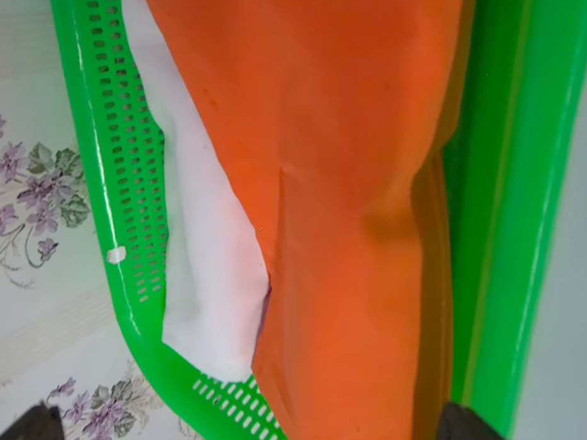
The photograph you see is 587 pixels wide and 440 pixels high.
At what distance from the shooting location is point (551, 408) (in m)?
0.263

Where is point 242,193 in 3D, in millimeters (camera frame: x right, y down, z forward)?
(-27, -13, 209)

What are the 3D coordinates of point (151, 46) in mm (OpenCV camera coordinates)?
(-71, -81, 197)

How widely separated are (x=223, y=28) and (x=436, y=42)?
7.5 centimetres

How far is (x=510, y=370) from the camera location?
157mm

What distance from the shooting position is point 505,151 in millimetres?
136

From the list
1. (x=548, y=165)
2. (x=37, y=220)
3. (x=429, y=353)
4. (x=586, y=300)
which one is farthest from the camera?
(x=37, y=220)

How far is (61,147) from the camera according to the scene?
0.982 ft

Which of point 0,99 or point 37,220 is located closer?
point 0,99

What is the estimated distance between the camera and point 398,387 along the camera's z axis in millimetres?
201

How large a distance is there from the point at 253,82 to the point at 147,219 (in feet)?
0.549

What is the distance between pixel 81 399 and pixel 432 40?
389 mm

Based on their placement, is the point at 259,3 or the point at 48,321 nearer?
the point at 259,3

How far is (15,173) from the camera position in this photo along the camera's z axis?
27.7cm

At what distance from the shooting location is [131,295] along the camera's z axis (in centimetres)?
30.8

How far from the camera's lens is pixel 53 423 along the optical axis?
8.8 cm

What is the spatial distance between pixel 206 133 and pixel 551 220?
145 mm

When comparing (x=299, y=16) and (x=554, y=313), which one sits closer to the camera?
(x=299, y=16)

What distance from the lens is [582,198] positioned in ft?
0.712

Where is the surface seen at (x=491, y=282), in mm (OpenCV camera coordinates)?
(64, 18, 151)

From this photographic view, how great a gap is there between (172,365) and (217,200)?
0.147m

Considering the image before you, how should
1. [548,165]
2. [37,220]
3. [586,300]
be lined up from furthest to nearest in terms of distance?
[37,220] > [586,300] > [548,165]

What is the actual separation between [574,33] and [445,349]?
12.5 centimetres
